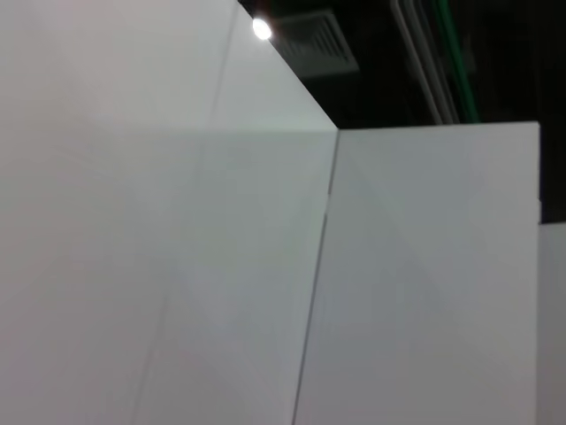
real distance point column 464, row 18 to point column 124, row 67	303.8 centimetres
point column 464, row 18 distance to camera	321.6 centimetres
greater camera distance (point column 370, row 85, point column 488, row 411)	point column 370, row 85
camera depth of point column 124, row 67	65.0 centimetres
nearer to lens (point column 295, row 368 / point column 190, row 121)	point column 190, row 121
point column 431, row 151 depth value	110.8 centimetres
